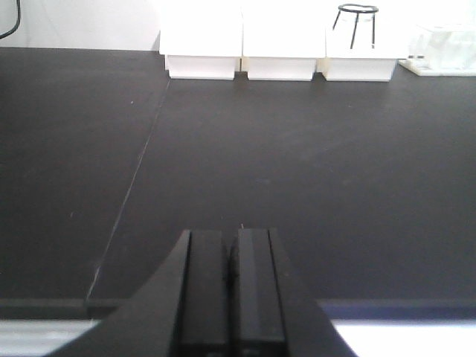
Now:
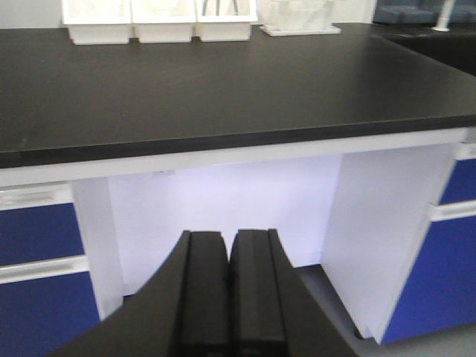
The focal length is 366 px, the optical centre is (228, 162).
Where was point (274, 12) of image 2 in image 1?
[424, 43]
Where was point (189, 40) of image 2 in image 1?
[310, 78]
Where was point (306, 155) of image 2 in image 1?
out of view
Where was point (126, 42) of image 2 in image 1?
[232, 77]
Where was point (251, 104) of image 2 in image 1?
[447, 223]
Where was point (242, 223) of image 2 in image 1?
hidden
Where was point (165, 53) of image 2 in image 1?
[283, 99]
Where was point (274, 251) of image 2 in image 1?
on the gripper
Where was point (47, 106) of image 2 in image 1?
[132, 194]
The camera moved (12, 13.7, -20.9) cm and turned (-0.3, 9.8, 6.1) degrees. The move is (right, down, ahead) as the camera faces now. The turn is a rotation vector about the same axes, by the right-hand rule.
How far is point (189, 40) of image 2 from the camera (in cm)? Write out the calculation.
Same point in image 1: (310, 78)
Lens distortion: small
Corrected for the turn = (310, 78) rotated by (0.3, -9.8, -6.1) degrees = (237, 73)
Shift in x = 237 − 189 = 48 px
Pixels from centre = 237 − 228 = 9 px
Depth = (focal length × move right − pixels from centre × move ahead) ÷ shift = (366 × 12 − 9 × (-20.9)) ÷ 48 = (4392 − (-188.1)) ÷ 48 = 4580.1 ÷ 48 = 95.4 cm
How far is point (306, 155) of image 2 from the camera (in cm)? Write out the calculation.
Same point in image 1: out of view, so can't triangulate
Estimated depth ≈ 57.5 cm
